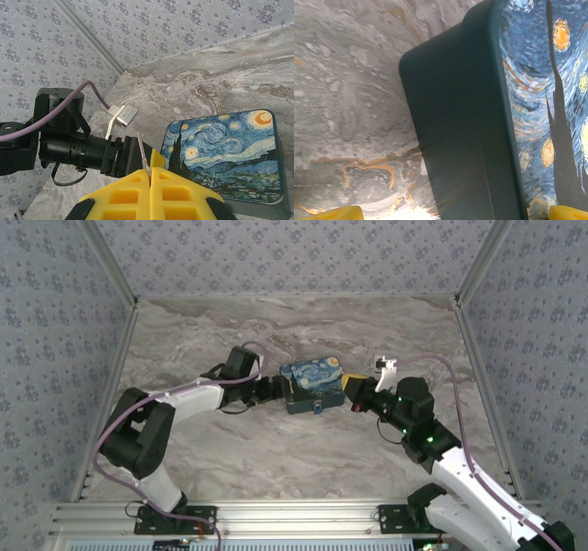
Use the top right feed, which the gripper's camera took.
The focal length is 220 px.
[INFO] sideways and up-down TCP shift to the box at (458, 145): right 0.1 in, then up 0.9 in
[INFO] the box at (458, 145) approach-axis distance ahead of gripper: 0.8 in
